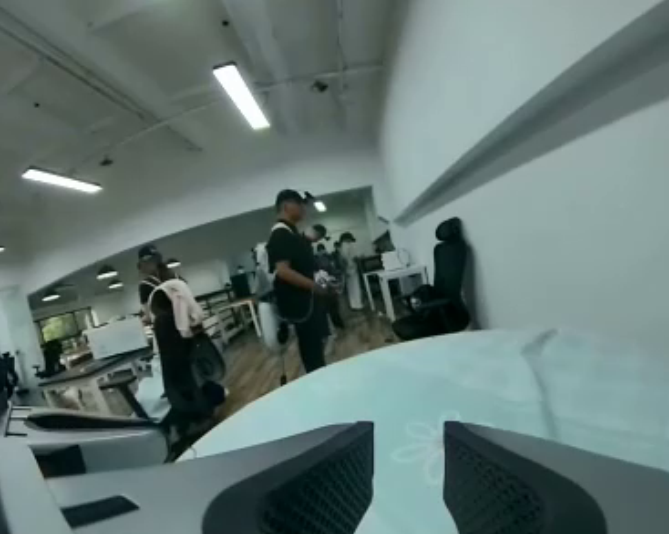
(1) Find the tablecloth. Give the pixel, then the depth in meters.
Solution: (598,387), 0.28 meters
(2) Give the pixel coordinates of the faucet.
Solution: I don't see the faucet anywhere in the frame.
